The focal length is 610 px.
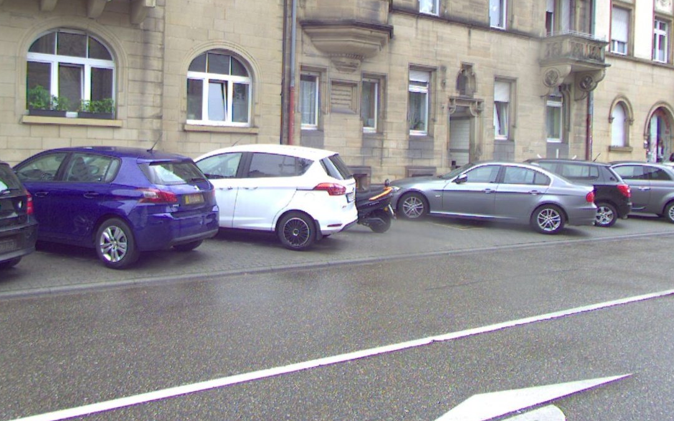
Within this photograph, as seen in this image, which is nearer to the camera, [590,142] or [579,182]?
[579,182]

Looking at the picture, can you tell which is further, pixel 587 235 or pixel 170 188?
pixel 587 235

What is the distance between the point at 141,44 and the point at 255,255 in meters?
6.93

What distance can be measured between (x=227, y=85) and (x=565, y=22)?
619 inches

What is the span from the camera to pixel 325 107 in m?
17.7

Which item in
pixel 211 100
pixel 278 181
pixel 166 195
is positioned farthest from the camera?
pixel 211 100

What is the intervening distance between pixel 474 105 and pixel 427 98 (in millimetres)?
2373

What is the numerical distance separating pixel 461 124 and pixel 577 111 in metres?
6.23

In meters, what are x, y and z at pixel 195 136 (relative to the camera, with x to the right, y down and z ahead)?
(-3.53, -1.76, 14.87)

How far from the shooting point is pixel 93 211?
758cm

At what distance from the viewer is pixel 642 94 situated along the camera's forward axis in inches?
1145

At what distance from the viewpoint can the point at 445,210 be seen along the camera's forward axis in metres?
14.1

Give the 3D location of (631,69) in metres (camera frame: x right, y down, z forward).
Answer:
(12.62, -5.96, 28.40)

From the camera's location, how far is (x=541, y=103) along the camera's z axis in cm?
2423

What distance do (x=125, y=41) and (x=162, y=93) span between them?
159 cm

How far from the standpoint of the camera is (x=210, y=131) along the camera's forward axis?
15.2 meters

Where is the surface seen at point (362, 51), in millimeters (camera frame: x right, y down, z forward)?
(732, -4523, 18142)

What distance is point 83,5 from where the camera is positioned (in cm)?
1231

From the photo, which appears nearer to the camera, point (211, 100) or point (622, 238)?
point (622, 238)

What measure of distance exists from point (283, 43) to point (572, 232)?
27.3 feet

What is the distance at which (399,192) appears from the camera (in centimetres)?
1198

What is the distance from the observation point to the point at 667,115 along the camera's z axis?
30816mm

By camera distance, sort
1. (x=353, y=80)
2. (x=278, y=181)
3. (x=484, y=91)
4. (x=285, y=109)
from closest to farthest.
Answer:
(x=278, y=181), (x=285, y=109), (x=353, y=80), (x=484, y=91)
